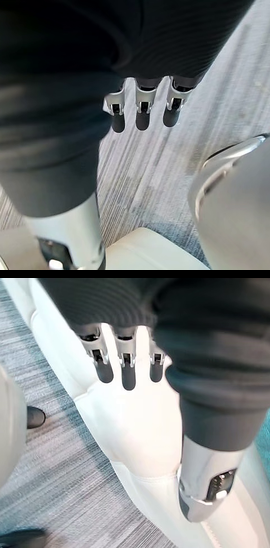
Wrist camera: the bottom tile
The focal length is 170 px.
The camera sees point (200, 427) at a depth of 0.060 metres.
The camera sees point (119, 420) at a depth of 0.276 metres.
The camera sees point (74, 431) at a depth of 0.576 metres.
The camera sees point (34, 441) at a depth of 0.530 metres.
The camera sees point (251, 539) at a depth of 0.186 metres.
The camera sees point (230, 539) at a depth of 0.202 metres.
